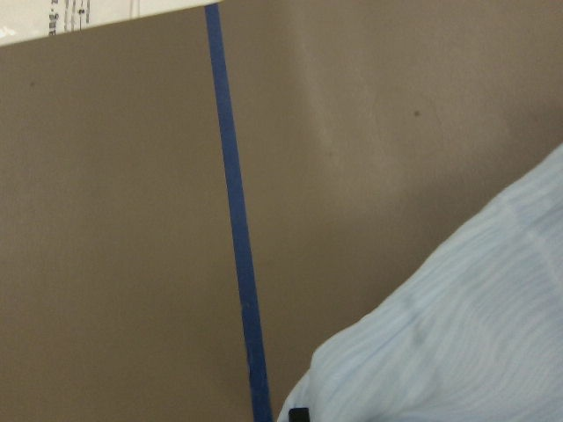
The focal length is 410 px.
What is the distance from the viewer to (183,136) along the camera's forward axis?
0.270 m

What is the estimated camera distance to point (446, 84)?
26.4 cm

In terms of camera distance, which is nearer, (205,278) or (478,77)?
(205,278)

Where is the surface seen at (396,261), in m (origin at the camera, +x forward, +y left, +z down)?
(0.233, -0.065, 0.027)

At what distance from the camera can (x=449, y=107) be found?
0.259m

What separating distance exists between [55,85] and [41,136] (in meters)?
0.040

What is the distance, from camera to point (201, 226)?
25.0 cm

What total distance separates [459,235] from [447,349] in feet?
0.197

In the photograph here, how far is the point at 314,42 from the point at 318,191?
109 millimetres

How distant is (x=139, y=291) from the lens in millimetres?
241

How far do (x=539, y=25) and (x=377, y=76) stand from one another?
0.376 ft

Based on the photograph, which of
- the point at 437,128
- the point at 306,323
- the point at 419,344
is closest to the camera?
the point at 419,344

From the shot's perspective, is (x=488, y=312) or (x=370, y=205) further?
(x=370, y=205)

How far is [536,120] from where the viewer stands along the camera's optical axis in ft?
0.825

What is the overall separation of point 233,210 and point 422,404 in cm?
14.6

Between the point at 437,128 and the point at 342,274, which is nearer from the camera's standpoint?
the point at 342,274

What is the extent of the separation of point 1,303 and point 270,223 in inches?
6.69

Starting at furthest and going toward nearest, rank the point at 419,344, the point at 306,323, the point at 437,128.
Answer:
the point at 437,128 → the point at 306,323 → the point at 419,344

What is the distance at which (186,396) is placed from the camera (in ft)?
0.727

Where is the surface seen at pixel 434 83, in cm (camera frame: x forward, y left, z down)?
(26.6, -9.9, -8.5)

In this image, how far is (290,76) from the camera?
27.6 centimetres

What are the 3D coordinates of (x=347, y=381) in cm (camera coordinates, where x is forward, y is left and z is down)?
(18.7, -3.0, 7.7)

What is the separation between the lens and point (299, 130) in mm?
263
